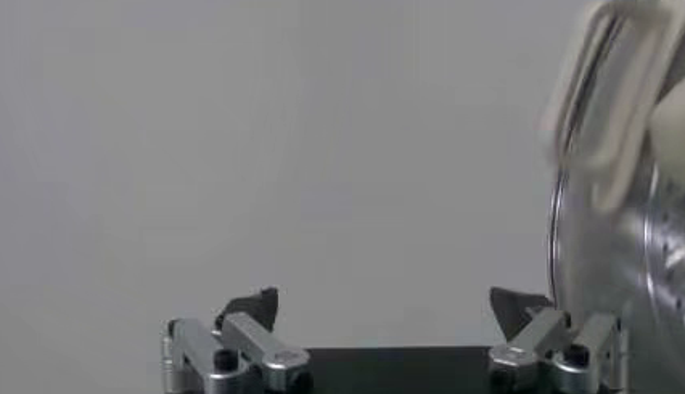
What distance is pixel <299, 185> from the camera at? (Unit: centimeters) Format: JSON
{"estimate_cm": 58.9}
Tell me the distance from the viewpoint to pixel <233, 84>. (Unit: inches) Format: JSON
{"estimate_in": 23.1}
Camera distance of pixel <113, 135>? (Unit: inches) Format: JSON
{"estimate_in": 23.8}
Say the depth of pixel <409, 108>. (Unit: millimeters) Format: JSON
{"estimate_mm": 572}
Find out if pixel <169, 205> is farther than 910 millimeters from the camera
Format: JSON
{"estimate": false}
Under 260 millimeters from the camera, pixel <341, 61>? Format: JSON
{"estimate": false}
